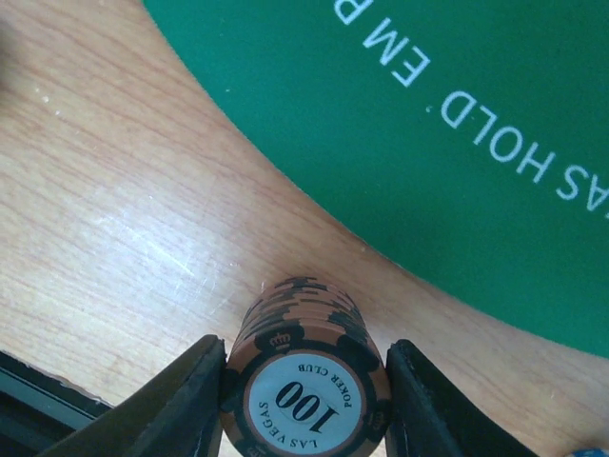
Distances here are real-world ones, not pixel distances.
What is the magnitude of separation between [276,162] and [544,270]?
0.092 meters

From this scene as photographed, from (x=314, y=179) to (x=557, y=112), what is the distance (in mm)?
75

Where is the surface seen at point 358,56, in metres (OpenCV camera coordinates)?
(0.016, -0.050, 0.109)

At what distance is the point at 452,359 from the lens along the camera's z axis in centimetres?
12.6

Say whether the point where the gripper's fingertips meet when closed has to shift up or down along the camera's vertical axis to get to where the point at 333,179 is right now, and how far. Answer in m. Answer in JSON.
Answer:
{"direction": "up", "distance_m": 0.049}

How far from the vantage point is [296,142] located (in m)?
0.113

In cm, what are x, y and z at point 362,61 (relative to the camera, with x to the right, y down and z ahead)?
(1.7, -4.9, 10.9)

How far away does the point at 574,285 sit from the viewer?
0.389 feet

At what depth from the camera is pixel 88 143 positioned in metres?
0.116

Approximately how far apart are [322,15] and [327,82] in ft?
0.061

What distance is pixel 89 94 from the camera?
0.114 m

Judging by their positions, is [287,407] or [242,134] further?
[242,134]

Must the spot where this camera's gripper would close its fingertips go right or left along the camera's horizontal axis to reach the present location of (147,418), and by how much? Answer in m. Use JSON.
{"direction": "left", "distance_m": 0.024}

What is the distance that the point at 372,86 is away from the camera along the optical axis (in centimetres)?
11.0

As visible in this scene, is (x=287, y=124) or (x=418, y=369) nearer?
(x=418, y=369)

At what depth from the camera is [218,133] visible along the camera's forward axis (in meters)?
0.115

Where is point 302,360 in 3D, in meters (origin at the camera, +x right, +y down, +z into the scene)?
(-0.001, 0.029, 0.082)

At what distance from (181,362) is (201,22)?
94 millimetres

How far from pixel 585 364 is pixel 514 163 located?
7.4 cm

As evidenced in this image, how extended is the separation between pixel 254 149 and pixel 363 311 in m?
0.063

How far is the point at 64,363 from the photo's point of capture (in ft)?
0.418

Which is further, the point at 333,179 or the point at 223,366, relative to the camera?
the point at 333,179

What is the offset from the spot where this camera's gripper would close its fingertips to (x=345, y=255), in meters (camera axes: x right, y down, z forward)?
(0.012, -0.025, 0.025)

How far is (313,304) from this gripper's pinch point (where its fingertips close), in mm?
14

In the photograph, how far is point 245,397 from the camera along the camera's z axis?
0.272ft
